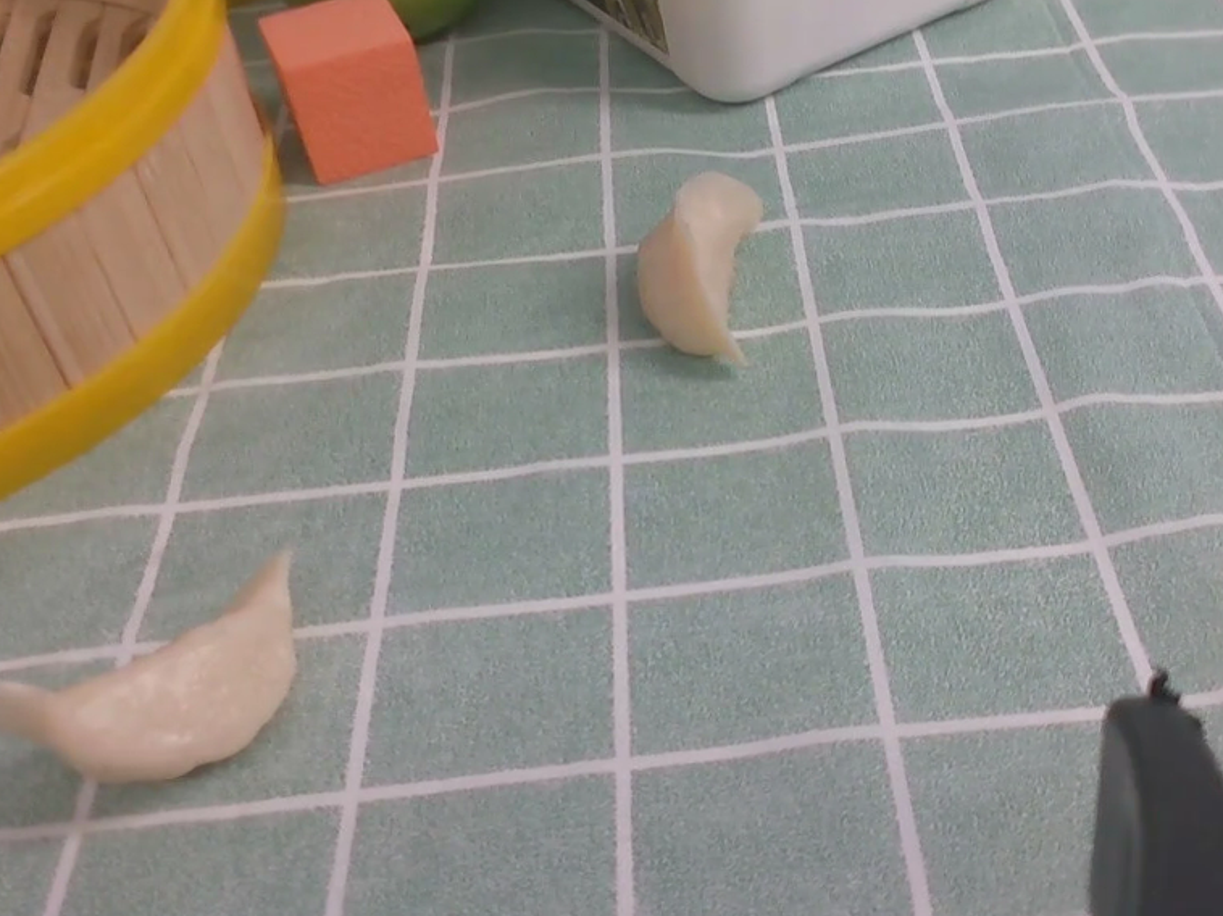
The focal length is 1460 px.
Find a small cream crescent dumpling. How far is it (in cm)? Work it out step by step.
Pixel: (718, 212)
Opposite edges: (638, 257), (733, 268)
Apparent span = sqrt((733 - 638)^2 + (268 - 257)^2) = 96 px
Real span: about 2.3 cm
Depth = focal length * real span / apparent span = 1460 * 2.3 / 96 = 35.0 cm
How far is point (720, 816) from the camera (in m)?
0.253
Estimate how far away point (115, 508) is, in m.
0.322
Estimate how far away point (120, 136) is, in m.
0.318
